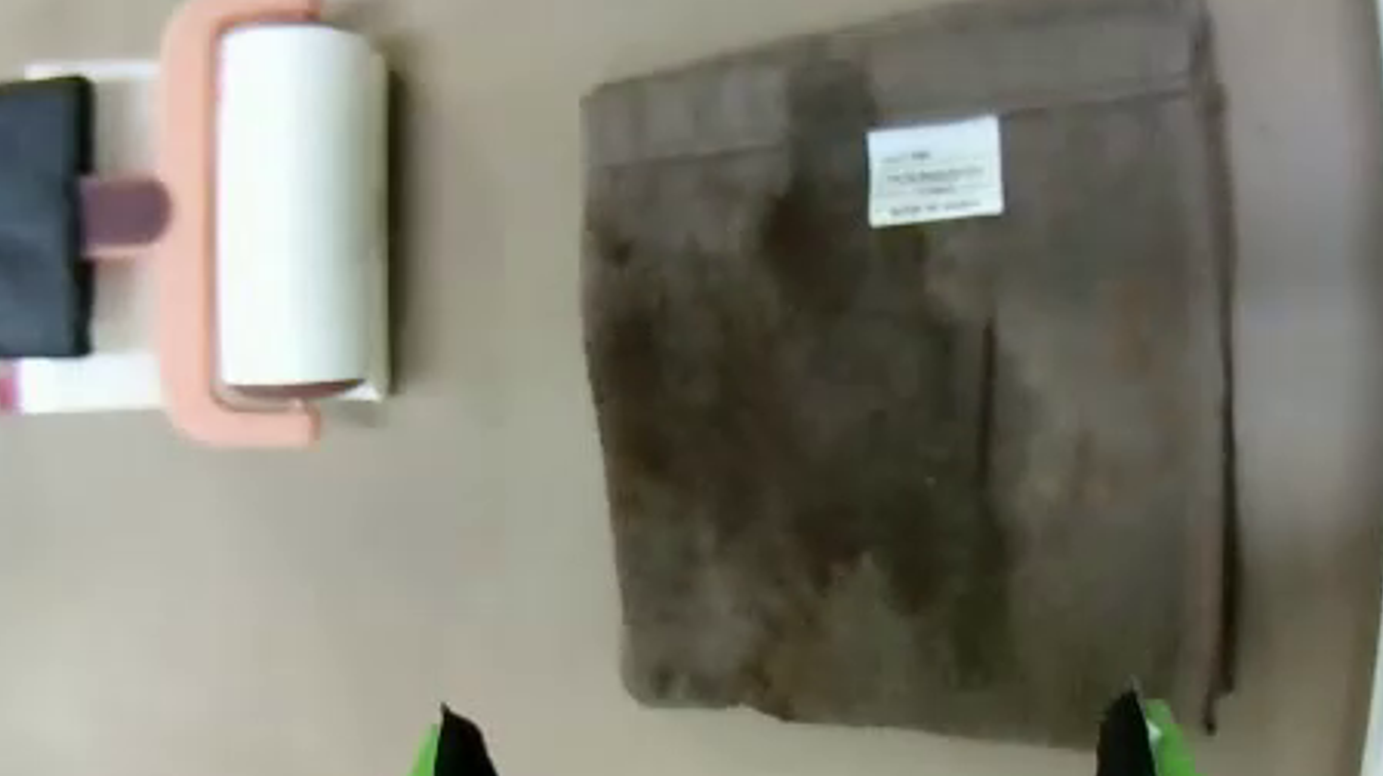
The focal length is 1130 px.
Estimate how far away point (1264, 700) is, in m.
0.232
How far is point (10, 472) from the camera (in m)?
0.460
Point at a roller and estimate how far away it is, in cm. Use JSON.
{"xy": [297, 207], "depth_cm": 29.1}
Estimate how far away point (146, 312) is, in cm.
29.8
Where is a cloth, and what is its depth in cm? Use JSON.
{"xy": [907, 383], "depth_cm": 25.4}
